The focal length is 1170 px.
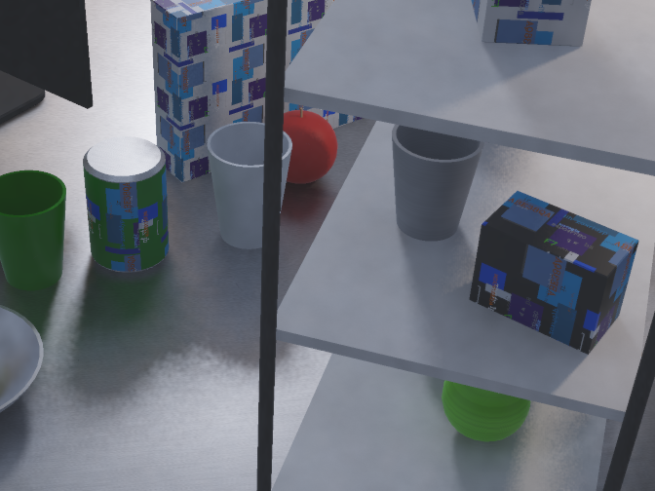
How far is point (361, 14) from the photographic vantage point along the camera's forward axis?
28.94 inches

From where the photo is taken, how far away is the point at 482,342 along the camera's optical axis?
76.5 cm

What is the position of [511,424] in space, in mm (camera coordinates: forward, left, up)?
(908, -143, -140)

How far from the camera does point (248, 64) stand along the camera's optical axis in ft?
3.932

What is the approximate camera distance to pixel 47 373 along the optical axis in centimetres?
99.2

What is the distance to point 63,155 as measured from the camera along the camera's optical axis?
1.258m

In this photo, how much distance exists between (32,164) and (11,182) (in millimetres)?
177

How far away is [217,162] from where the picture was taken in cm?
108.1

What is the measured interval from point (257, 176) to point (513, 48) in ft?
1.361

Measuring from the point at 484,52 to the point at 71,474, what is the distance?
0.461 metres

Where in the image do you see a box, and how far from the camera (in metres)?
[552,270], 0.743 metres

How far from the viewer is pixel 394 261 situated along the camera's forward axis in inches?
32.64

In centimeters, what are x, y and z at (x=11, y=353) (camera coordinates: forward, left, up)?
(99.3, 26.7, -9.1)

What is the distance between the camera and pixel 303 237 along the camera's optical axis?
1.163 metres

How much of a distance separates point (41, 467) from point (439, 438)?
314 millimetres

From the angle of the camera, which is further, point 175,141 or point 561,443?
point 175,141

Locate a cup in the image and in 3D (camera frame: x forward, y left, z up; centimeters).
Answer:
[432,181], at (81.0, -7.3, 4.4)
